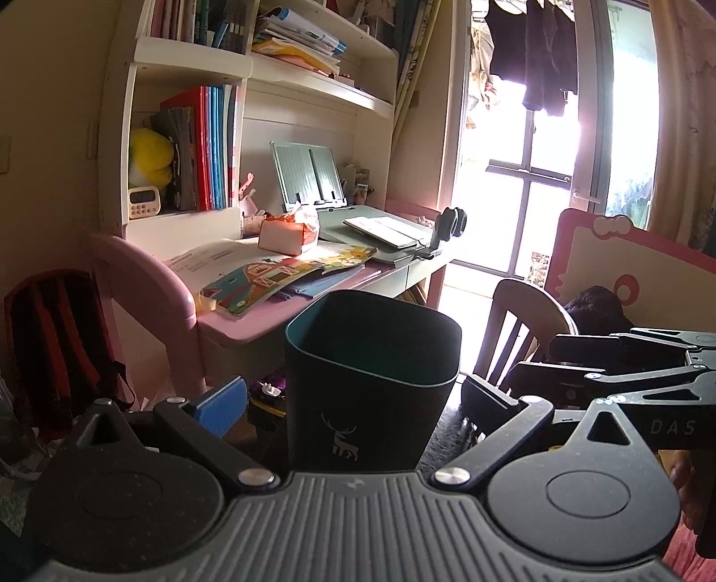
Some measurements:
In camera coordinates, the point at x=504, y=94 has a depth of 2023 millimetres.
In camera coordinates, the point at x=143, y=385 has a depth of 838 millimetres.
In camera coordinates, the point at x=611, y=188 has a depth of 1073 millimetres.
